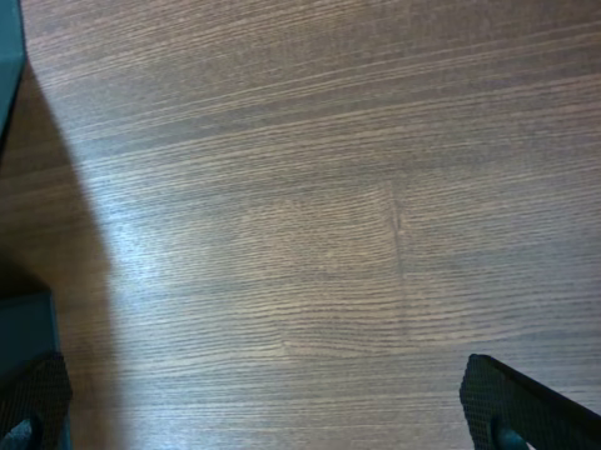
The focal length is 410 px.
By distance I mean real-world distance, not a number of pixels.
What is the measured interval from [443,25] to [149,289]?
244mm

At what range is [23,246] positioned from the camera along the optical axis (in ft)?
0.89

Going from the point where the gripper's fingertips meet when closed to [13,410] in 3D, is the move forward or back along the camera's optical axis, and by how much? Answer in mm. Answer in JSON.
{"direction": "back", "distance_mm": 25}

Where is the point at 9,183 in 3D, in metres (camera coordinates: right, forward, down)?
(-0.207, 0.271, -0.030)

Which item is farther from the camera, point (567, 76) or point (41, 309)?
point (41, 309)

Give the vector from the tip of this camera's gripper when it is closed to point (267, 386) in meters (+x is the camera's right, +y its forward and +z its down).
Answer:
(-0.013, 0.162, 0.068)

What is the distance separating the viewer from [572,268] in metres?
0.24

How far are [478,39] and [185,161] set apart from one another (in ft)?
0.62

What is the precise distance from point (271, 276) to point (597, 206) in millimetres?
188

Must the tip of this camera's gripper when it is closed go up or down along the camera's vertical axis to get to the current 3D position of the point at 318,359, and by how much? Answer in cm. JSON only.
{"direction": "down", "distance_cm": 4.9}

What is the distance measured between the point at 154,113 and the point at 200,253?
0.319 ft

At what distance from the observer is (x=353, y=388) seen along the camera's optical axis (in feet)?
0.82

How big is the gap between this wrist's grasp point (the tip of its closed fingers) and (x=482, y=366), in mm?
48

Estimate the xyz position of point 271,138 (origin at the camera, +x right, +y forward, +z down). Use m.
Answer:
(-0.019, 0.253, -0.054)

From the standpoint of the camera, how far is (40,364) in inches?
3.13

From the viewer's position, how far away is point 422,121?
9.64 inches

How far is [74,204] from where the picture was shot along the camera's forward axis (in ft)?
0.87

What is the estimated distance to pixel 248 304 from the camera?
0.26 meters

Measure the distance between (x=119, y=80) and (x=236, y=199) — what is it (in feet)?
0.37

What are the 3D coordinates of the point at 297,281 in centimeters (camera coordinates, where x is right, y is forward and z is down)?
(-0.2, 25.3, 3.5)

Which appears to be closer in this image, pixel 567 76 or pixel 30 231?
pixel 567 76

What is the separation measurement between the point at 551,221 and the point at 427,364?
107 millimetres

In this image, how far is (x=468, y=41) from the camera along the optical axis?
24.2cm

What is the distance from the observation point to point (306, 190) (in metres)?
0.25
